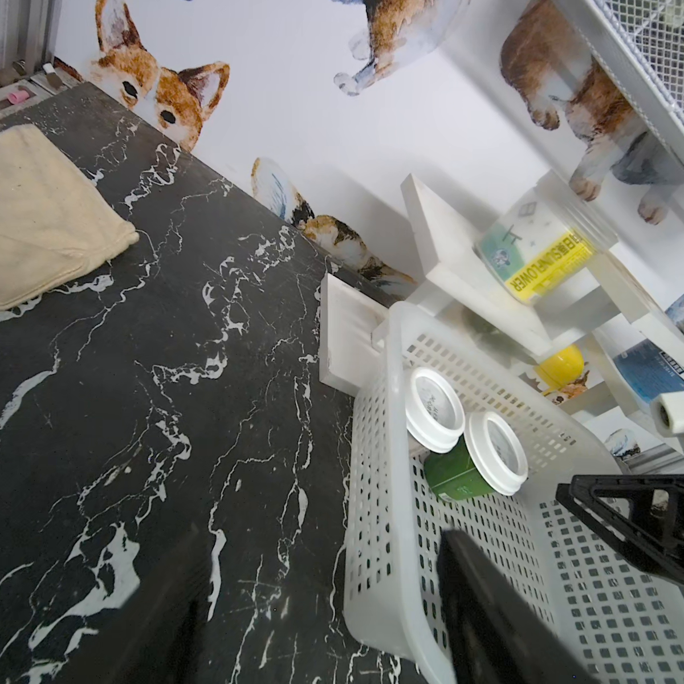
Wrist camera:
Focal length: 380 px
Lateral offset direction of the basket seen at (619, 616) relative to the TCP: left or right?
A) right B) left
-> A)
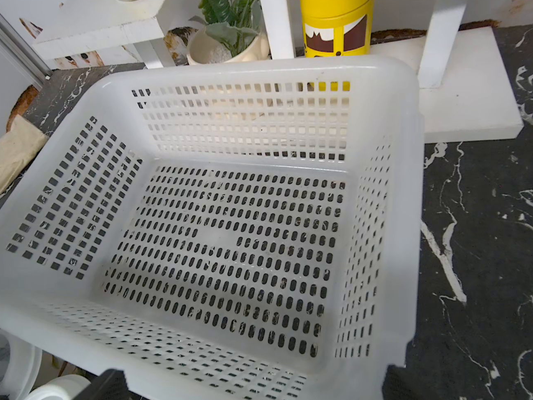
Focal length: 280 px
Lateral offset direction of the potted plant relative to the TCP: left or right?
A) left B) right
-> A)
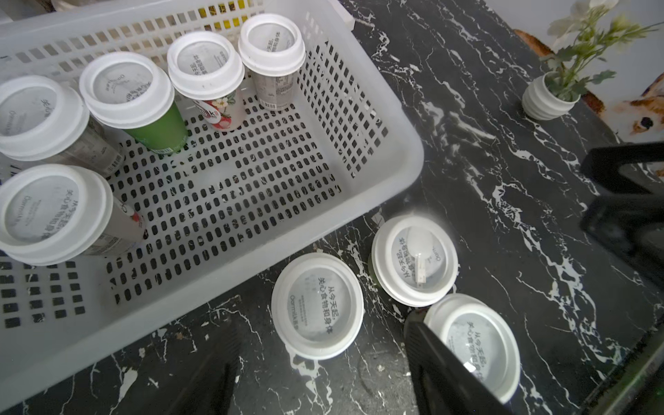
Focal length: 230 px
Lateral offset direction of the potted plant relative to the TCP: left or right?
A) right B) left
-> A)
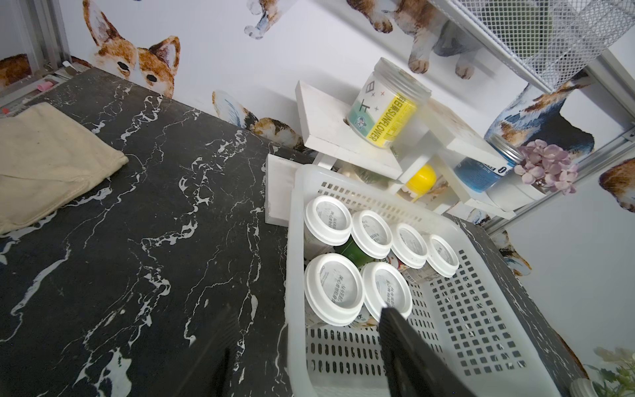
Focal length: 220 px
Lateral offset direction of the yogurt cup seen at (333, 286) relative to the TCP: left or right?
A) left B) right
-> B)
